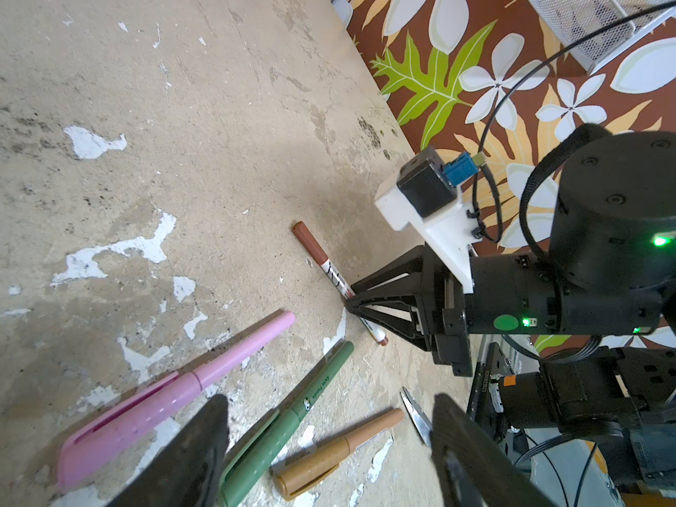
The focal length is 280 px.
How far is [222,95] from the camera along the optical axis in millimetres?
259

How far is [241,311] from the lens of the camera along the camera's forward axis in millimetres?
196

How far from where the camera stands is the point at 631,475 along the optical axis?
309mm

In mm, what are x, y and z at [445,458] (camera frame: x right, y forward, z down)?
(33, 88, 59)

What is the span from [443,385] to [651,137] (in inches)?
11.30

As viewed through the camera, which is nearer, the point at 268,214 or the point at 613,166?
the point at 613,166

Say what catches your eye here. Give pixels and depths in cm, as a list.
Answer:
- dark green pen [300, 408]: 18.8 cm
- gold-brown pen [335, 456]: 19.5 cm
- pink pen [173, 394]: 14.4 cm
- marker [333, 274]: 27.3 cm

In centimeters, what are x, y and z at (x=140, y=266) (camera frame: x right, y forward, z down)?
(-11.5, 16.2, 0.7)

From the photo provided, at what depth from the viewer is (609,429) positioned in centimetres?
30.1

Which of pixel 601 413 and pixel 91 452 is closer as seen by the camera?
pixel 91 452

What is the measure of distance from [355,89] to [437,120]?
0.739 ft

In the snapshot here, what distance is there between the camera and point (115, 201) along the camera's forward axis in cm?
16.4

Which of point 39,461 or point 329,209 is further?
point 329,209

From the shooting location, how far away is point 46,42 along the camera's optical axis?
0.169m

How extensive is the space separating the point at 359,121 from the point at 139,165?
13.94 inches

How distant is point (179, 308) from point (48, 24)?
189mm

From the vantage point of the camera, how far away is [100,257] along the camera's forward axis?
149mm

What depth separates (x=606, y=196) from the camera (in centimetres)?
13.8
